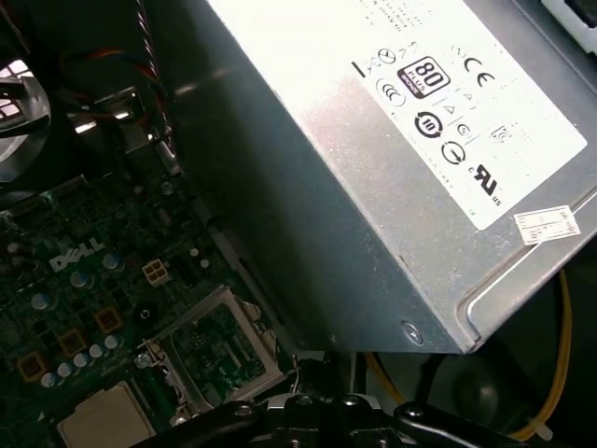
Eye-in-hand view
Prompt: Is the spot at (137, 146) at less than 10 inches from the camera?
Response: Yes

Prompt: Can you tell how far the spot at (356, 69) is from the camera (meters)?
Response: About 0.084 meters

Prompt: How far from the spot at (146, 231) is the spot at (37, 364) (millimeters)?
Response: About 80 millimeters

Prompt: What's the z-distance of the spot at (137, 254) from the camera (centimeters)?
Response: About 19.9 centimeters

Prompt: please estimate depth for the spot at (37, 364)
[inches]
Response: About 6.7 inches

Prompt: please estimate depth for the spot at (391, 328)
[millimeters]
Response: About 90 millimeters

